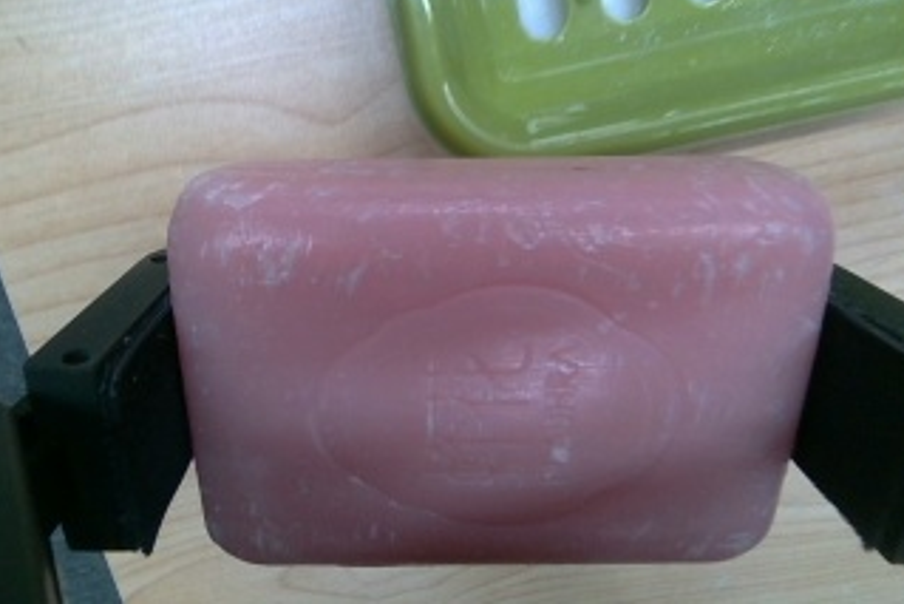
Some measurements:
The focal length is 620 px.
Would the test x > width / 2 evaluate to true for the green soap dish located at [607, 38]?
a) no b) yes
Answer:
b
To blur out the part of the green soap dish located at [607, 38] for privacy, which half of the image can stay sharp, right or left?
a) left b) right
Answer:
a
